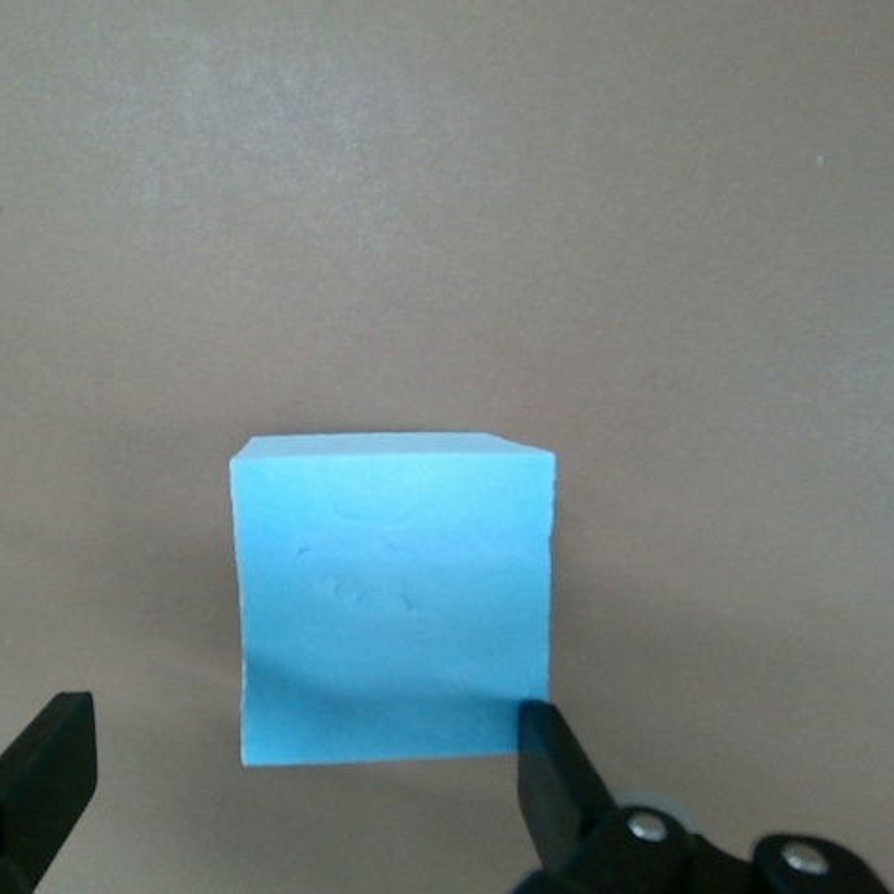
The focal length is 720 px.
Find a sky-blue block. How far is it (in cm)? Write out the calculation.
Location: (395, 550)
Endpoints: (240, 601), (547, 592)
Size in pixels = sqrt((547 - 240)^2 + (601 - 592)^2) = 307 px
Physical size ≈ 6.0 cm
Distance from the camera = focal length * physical size / size in pixels = 720 * 6.0 / 307 = 14.1 cm
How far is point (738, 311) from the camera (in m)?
0.189
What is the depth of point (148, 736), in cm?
20.4
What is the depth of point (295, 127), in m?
0.188
